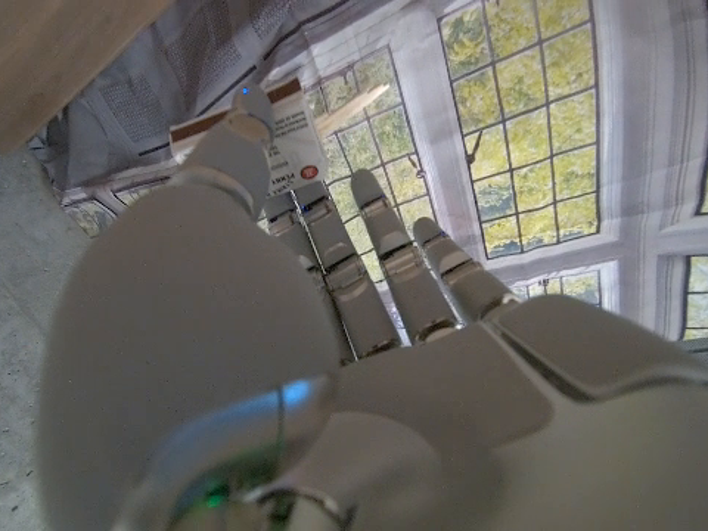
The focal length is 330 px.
The camera sees the point at (x=609, y=67) at a depth of 42.5 cm.
The distance from the camera to the point at (x=602, y=124) comes out to 45.4 cm.
In this image, the depth of the point at (x=611, y=266) is roughly 55.6 cm.
The point at (x=403, y=130) has a depth from the camera of 49.3 cm.
